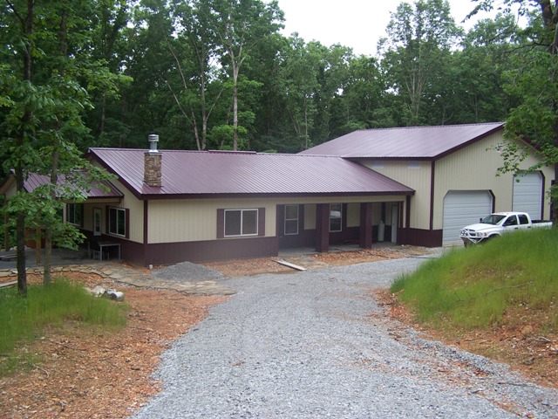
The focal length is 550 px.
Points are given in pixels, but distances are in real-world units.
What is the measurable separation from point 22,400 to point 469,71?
156 feet

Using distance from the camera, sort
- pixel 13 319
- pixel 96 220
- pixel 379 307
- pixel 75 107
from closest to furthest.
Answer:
pixel 13 319
pixel 75 107
pixel 379 307
pixel 96 220

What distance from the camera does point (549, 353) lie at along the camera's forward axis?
306 inches

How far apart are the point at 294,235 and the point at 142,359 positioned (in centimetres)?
1629

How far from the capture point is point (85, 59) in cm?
1146

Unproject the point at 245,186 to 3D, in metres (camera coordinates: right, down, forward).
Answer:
(-1.28, -0.88, 20.75)

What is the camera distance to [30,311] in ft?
29.2

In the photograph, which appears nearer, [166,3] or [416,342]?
[416,342]

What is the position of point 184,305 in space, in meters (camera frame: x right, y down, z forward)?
(-2.26, 2.30, 13.05)

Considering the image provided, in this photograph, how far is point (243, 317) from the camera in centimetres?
1138

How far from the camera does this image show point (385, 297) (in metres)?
13.8

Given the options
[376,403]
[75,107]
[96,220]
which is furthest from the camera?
[96,220]

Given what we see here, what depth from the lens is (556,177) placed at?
15.1 metres

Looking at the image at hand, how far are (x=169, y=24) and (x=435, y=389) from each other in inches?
1397

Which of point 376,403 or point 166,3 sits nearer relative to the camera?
point 376,403

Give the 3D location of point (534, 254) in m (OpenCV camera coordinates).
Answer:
(5.17, 0.91, 11.07)

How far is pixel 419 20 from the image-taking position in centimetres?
5050

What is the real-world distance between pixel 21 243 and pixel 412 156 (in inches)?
743

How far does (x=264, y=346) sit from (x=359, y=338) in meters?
1.75

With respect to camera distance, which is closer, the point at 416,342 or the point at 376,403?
the point at 376,403

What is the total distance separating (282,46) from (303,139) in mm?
7732

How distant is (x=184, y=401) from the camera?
252 inches

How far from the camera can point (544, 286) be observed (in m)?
9.66
